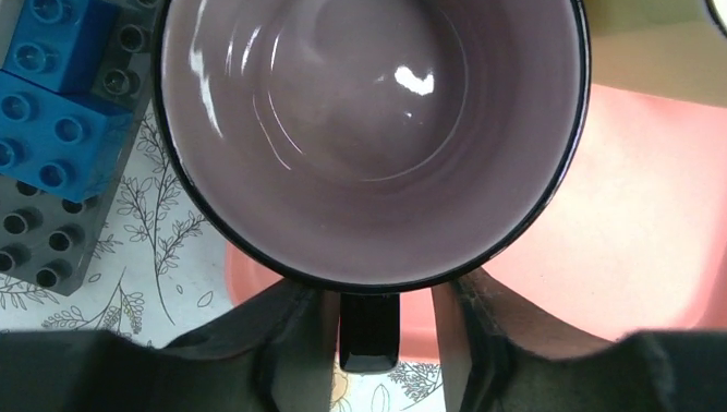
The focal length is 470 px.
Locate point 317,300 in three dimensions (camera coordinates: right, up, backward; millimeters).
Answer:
(-9, -19, -95)

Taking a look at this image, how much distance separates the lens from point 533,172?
0.292 feet

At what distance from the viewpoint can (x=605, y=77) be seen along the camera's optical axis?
122 mm

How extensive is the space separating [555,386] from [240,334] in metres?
0.047

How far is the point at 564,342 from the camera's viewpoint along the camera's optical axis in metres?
0.067

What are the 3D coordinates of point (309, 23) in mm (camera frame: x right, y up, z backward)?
(-12, 41, -104)

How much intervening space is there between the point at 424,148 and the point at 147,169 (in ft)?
0.404

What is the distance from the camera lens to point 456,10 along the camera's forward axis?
0.101m

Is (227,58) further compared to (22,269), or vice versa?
(22,269)

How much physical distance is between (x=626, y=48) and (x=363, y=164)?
64 mm

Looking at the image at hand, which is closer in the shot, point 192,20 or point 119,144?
point 192,20

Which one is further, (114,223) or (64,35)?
(114,223)

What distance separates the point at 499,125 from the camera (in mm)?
99

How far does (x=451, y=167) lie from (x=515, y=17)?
3.5cm

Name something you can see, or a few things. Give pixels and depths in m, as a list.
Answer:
- mauve mug [368, 88]: 0.108 m
- pink tray [641, 219]: 0.192 m

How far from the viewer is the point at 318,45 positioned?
0.106 m

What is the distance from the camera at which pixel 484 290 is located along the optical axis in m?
0.095

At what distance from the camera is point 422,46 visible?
107 millimetres
